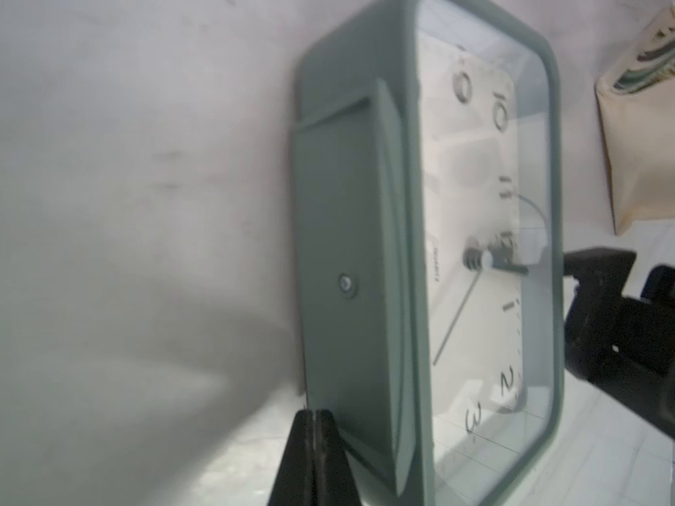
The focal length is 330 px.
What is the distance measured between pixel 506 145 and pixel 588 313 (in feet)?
0.33

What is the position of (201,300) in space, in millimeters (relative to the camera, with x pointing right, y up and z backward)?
(-38, -12, -88)

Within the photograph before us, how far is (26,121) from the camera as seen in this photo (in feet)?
0.20

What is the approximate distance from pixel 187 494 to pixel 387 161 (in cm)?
9.9

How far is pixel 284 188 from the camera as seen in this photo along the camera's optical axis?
0.10 meters

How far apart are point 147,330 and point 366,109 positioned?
0.243 feet

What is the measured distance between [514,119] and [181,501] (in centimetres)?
16.6

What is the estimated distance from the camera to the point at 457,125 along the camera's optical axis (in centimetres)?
10.9

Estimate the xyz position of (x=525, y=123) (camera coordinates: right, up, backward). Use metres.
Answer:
(0.074, 0.049, -0.137)

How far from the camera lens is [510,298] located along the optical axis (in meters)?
0.14

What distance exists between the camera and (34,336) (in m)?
0.07

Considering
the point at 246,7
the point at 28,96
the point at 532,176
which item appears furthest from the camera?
the point at 532,176

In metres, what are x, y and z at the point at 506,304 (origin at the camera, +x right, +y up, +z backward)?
(0.068, -0.019, -0.142)

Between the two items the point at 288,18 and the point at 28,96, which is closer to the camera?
the point at 28,96

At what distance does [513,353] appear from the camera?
0.15m

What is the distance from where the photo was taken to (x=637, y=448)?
0.43 m

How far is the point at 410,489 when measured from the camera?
3.21 inches

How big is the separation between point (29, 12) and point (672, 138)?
1.277 feet

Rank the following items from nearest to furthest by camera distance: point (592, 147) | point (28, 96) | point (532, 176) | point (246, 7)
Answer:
point (28, 96), point (246, 7), point (532, 176), point (592, 147)

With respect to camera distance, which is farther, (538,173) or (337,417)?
(538,173)

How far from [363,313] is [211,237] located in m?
0.04

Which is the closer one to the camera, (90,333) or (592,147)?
(90,333)

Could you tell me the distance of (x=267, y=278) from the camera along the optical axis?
0.10 metres
